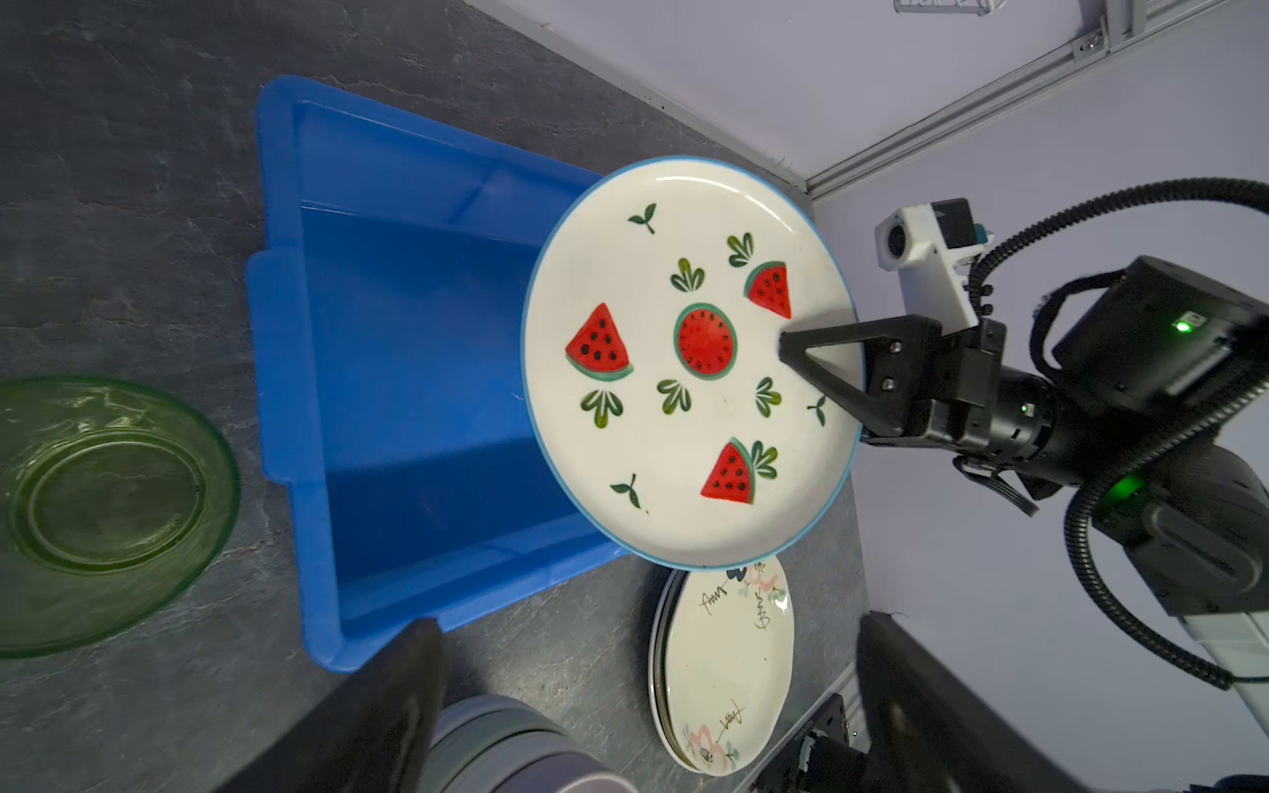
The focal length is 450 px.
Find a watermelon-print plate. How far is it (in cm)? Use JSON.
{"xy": [686, 364], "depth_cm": 24.7}
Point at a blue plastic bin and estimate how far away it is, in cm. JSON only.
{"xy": [412, 344], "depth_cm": 29.8}
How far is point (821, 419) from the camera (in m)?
0.272
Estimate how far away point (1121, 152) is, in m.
0.550
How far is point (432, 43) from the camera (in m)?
0.346
